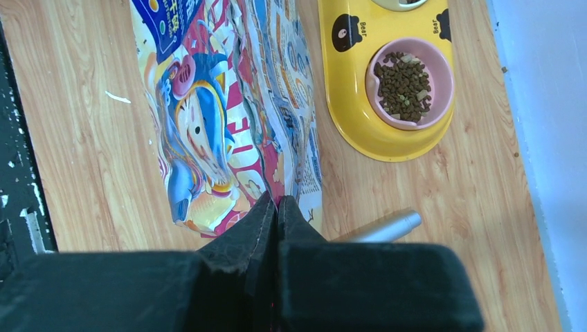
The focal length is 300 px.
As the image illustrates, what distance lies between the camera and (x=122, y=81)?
39.2 cm

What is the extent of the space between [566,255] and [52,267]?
0.686 m

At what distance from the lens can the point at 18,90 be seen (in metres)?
0.372

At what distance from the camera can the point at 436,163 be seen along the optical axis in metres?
0.468

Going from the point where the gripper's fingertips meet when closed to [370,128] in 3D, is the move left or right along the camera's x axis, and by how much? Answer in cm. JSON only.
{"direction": "right", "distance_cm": 11.7}

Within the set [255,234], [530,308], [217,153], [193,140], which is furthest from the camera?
[530,308]

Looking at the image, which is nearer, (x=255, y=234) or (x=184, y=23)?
(x=255, y=234)

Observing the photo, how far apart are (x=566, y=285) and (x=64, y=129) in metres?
0.811

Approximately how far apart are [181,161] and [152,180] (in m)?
0.164

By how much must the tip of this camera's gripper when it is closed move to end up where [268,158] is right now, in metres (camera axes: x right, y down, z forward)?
(-0.006, -0.021, 0.007)

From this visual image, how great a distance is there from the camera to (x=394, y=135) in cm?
41.1

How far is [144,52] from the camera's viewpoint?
11.00 inches

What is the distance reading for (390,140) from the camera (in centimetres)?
41.8

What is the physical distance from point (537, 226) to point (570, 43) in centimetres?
28.9

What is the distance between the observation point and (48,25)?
1.241 feet

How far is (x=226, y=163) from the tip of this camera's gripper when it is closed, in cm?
4.6

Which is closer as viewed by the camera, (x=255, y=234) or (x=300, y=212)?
(x=255, y=234)

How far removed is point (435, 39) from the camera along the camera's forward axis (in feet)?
1.398

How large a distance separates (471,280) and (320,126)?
34.8 centimetres

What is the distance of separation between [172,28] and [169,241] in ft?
0.898

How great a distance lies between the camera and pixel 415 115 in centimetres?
42.8

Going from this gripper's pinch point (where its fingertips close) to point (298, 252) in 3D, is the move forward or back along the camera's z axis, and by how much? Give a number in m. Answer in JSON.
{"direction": "back", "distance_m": 0.115}

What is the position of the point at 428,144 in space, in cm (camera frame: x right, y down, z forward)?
(21.2, -3.1, 45.7)

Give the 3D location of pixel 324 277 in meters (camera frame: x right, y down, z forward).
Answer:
(0.004, 0.012, 0.032)

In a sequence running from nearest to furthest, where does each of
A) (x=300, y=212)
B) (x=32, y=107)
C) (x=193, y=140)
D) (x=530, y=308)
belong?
1. (x=300, y=212)
2. (x=193, y=140)
3. (x=32, y=107)
4. (x=530, y=308)

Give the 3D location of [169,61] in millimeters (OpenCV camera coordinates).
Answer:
(-98, -83, 239)

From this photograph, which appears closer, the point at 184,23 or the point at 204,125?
the point at 204,125
